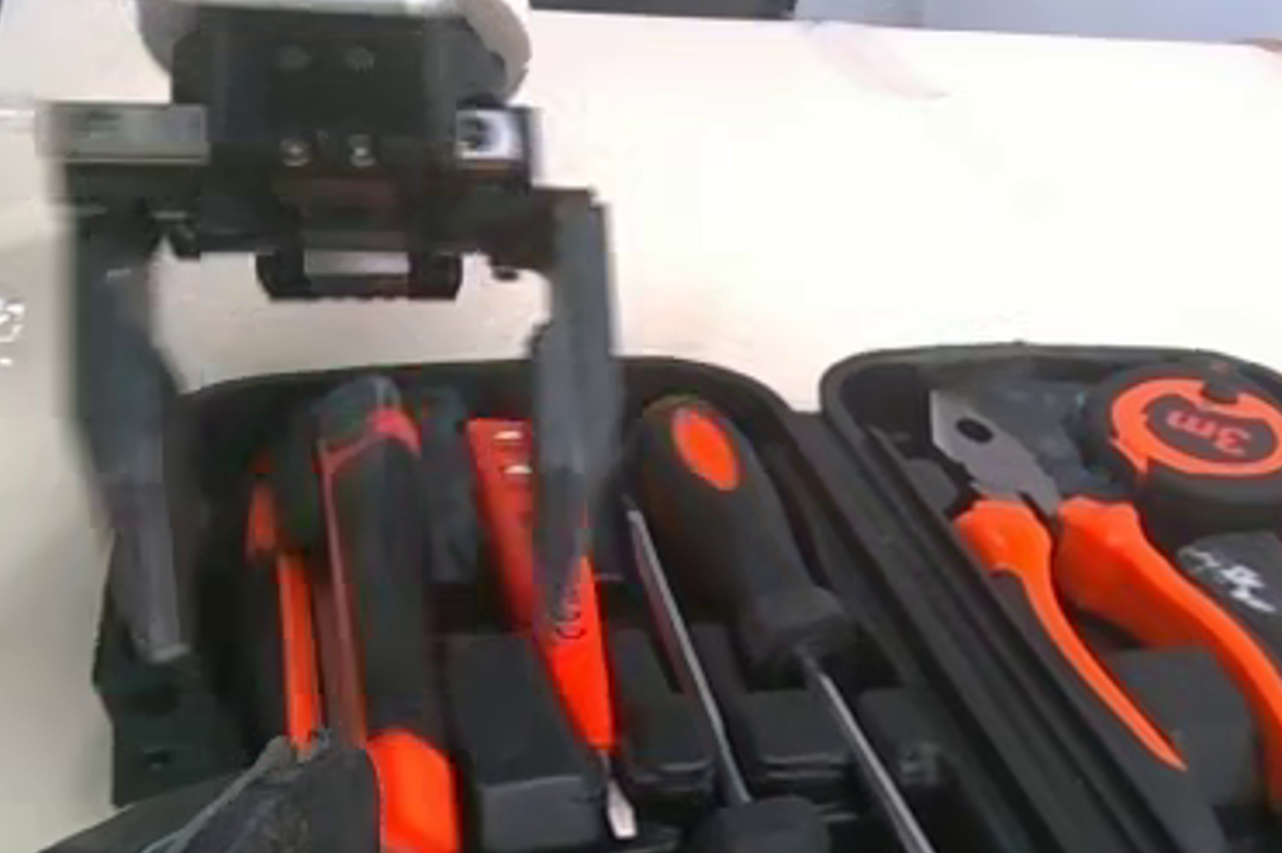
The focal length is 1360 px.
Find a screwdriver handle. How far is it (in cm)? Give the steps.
Location: (710, 502)
Opposite edges: (674, 572), (782, 510)
Size in pixels = √((782 - 674)² + (572 - 510)²) = 125 px
True size ≈ 2.6 cm
Depth = focal length × true size / size in pixels = 1360 × 2.6 / 125 = 28.3 cm
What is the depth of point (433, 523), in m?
0.28
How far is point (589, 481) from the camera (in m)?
0.23
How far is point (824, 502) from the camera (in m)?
0.30
